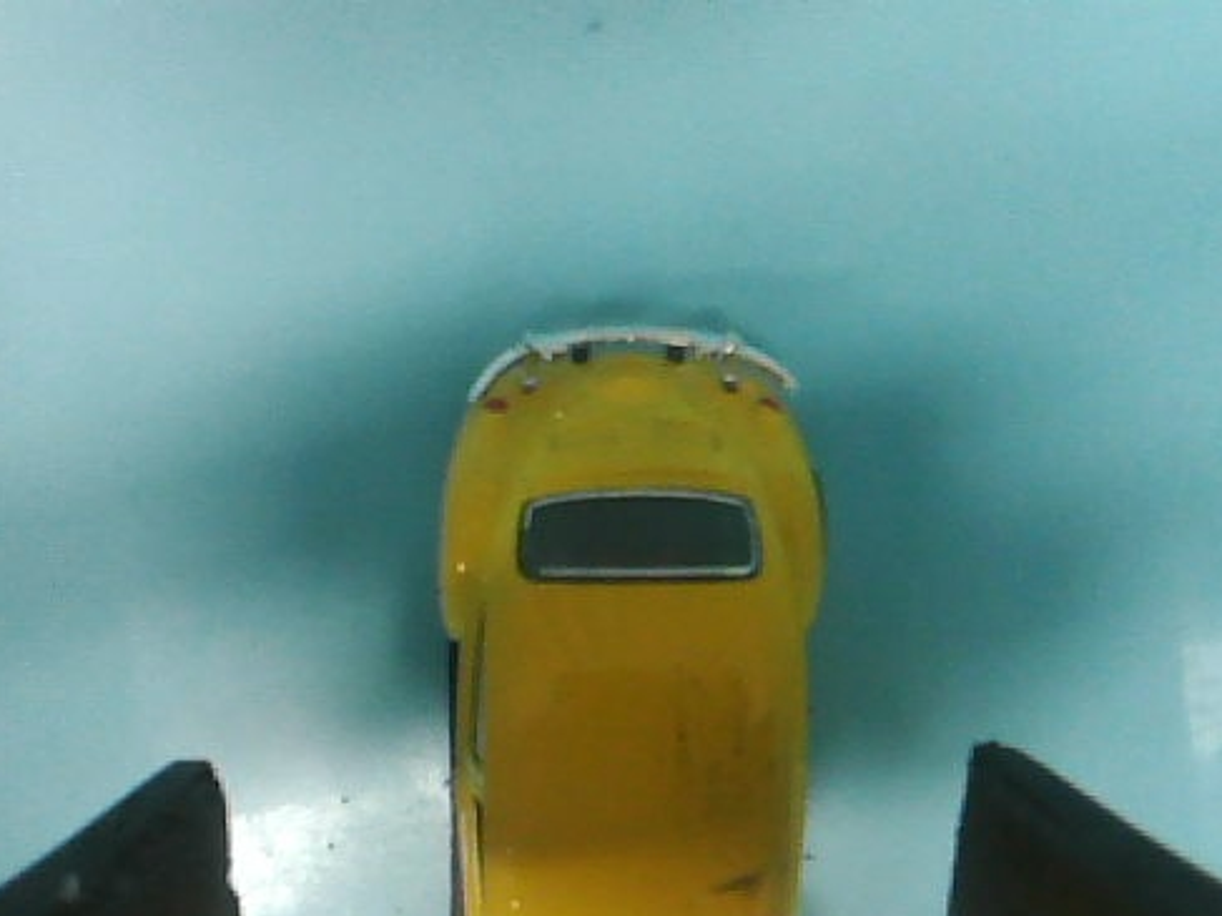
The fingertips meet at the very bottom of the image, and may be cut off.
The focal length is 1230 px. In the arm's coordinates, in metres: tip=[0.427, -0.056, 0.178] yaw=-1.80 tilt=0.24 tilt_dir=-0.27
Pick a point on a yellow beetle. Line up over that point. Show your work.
Yellow beetle: at (626, 781)
Spot straight below the gripper: (582, 879)
Gap right in the picture ≈ 0.004 m
Gap up in the picture ≈ 0.009 m
Picture right, in the arm's axes = (cos(yaw), sin(yaw)) = (cos(-1.80), sin(-1.80)) = (-0.227, -0.974)
Picture up, in the arm's axes = (-sin(yaw), cos(yaw)) = (0.974, -0.227)
Move = gap right × picture right + gap up × picture up = 0.004 × (-0.227, -0.974) + 0.009 × (0.974, -0.227) = (0.008, -0.006) m
Target = tip + move = (0.427, -0.056) + (0.008, -0.006) = (0.435, -0.062) m
Length of the move = √(0.008² + (-0.006)²) = 0.010 m
Already lined up (within 0.02 m)? 0.010 < 0.02, so yes
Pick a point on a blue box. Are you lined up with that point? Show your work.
Blue box: at (161, 304)
Spot straight below the gripper: (582, 879)
Gap right in the picture ≈ -0.053 m
Gap up in the picture ≈ 0.056 m
Picture right, in the arm's axes = (cos(yaw), sin(yaw)) = (cos(-1.80), sin(-1.80)) = (-0.227, -0.974)
Picture up, in the arm's axes = (-sin(yaw), cos(yaw)) = (0.974, -0.227)
Move = gap right × picture right + gap up × picture up = -0.053 × (-0.227, -0.974) + 0.056 × (0.974, -0.227) = (0.067, 0.039) m
Target = tip + move = (0.427, -0.056) + (0.067, 0.039) = (0.494, -0.017) m
Length of the move = √(0.067² + 0.039²) = 0.078 m
Lined up (within 0.02 m)? 0.078 ≥ 0.02, so no
